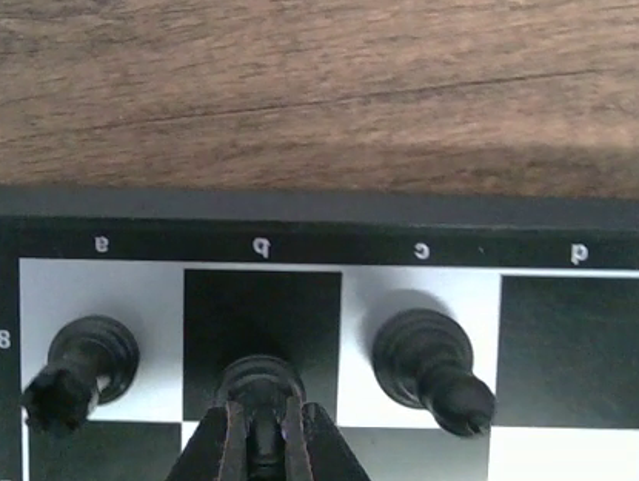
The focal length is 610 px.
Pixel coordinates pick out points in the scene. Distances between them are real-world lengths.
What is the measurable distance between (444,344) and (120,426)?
66 millimetres

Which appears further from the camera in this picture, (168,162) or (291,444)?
(168,162)

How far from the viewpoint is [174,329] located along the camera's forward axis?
0.120 m

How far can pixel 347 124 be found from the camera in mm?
135

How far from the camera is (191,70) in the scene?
5.15 inches

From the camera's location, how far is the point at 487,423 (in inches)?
3.56

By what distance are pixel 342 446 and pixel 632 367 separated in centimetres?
8.0

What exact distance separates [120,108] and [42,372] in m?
0.063

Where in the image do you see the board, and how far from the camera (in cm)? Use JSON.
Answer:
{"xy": [304, 208], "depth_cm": 12.0}

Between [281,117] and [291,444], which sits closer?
[291,444]

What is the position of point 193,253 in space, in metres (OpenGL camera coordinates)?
(-0.025, -0.003, -0.118)

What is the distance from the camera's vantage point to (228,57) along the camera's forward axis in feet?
0.431

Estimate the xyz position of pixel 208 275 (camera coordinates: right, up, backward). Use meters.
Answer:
(-0.022, -0.007, -0.119)

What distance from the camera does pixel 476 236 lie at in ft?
0.403

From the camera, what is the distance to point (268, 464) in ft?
0.286

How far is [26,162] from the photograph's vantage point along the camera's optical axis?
0.129 m

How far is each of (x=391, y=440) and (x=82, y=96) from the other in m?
0.099
